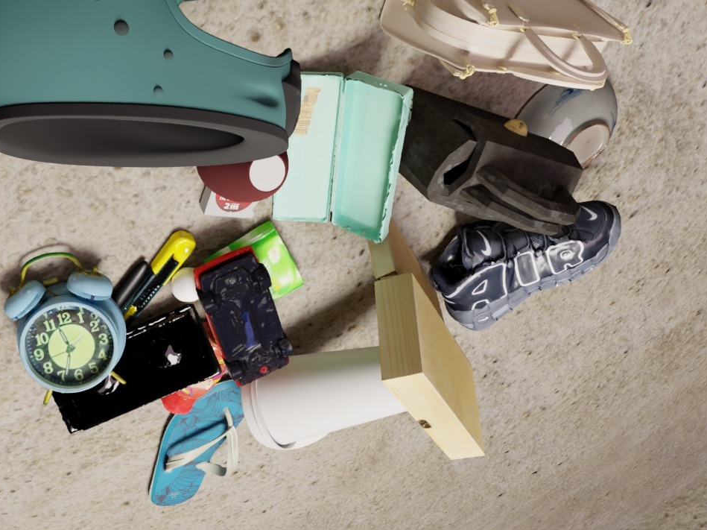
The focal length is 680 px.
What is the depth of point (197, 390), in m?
0.86
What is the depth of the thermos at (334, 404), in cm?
89.5
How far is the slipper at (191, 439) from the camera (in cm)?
101.1
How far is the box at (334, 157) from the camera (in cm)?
72.1
